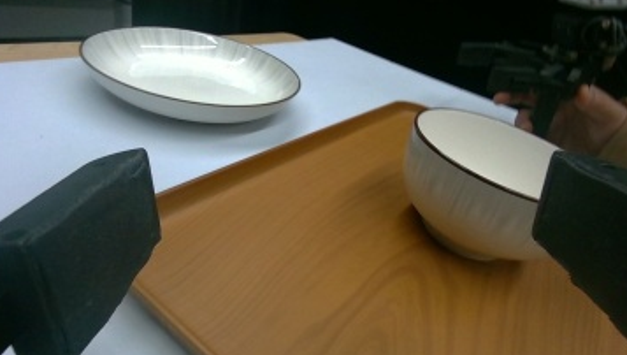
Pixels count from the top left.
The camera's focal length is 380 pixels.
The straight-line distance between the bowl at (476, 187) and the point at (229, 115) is 179 millimeters.
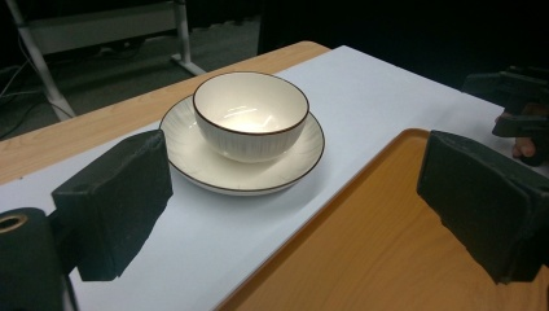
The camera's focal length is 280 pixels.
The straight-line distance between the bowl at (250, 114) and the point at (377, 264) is 215 millimeters.
